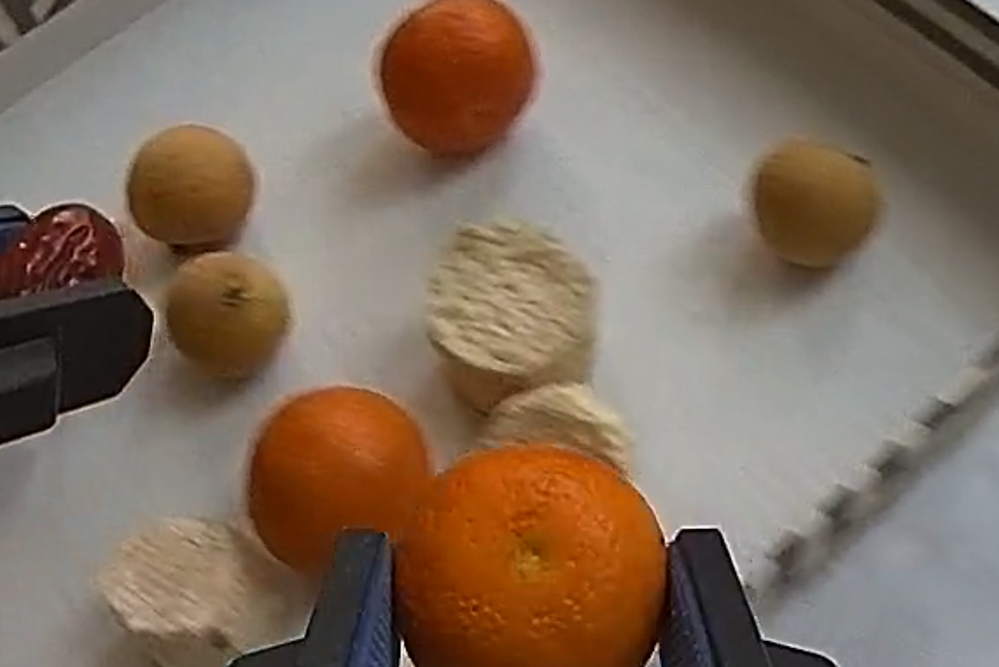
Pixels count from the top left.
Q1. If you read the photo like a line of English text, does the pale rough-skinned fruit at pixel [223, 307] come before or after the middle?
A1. Before.

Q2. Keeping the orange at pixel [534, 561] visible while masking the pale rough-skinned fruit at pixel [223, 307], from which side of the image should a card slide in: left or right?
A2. Left.

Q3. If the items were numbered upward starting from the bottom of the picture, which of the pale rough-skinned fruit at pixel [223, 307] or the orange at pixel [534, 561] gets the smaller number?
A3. The orange.

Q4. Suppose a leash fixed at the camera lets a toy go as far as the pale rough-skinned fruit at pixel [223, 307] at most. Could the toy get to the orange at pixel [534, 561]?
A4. Yes.

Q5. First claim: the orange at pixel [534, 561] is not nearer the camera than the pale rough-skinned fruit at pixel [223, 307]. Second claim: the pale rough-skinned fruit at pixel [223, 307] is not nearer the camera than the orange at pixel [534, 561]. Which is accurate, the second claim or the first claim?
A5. The second claim.

